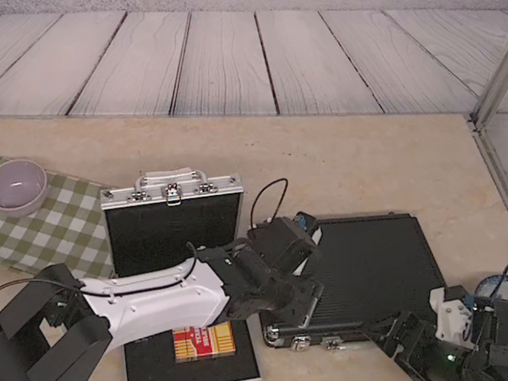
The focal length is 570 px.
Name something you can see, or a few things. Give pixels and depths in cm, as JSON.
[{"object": "lilac ceramic bowl", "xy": [14, 188], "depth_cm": 108.1}, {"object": "green white checkered cloth", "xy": [71, 228], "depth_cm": 105.2}]
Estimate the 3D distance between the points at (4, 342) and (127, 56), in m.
0.74
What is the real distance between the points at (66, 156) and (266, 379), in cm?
59.0
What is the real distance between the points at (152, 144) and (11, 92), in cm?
32.4
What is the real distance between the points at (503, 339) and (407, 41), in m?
0.64
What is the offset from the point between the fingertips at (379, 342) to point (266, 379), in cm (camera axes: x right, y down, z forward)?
-17.1, 5.6, -0.1
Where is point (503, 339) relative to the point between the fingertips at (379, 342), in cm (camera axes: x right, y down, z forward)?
8.0, -6.5, -19.3
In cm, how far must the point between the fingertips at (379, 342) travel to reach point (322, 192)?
32.8
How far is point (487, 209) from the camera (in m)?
1.08
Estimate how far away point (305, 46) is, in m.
1.14
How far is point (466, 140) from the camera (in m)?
1.21
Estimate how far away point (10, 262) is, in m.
0.99
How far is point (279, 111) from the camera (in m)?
1.26
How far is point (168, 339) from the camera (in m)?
0.89
